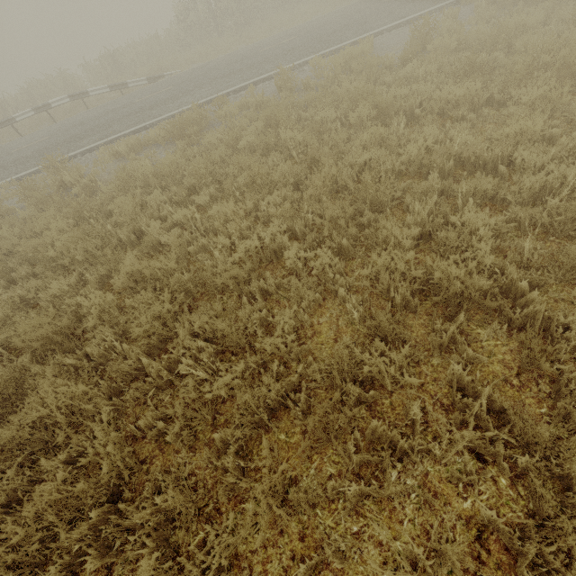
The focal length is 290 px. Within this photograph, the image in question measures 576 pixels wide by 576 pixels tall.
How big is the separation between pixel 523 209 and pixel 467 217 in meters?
0.69

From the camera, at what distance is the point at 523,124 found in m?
3.95

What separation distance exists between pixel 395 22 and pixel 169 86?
9.44 metres

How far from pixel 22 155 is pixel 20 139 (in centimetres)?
452

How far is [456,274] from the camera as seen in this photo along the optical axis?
106 inches

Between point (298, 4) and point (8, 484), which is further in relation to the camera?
point (298, 4)

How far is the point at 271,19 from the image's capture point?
16688mm

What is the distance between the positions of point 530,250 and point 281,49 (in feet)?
42.9

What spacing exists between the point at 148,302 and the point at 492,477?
3898 millimetres

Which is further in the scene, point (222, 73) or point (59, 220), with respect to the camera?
point (222, 73)

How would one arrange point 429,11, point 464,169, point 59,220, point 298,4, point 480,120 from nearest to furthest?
point 464,169, point 480,120, point 59,220, point 429,11, point 298,4

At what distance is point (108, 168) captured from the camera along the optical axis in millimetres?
8656

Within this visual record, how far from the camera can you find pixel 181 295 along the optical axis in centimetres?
383

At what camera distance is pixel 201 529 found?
8.08ft

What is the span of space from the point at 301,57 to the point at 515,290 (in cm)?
1148

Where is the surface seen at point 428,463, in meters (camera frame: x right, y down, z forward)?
(1.15, 1.43, 2.35)

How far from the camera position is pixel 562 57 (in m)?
4.95

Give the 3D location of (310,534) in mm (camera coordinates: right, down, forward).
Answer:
(180, 1930, 2258)

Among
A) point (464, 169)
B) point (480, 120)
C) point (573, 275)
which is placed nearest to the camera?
point (573, 275)

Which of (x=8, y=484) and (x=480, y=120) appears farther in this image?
(x=480, y=120)

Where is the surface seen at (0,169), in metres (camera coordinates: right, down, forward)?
(-11.19, -4.61, 11.21)

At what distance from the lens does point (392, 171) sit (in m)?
4.67

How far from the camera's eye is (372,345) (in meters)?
2.63
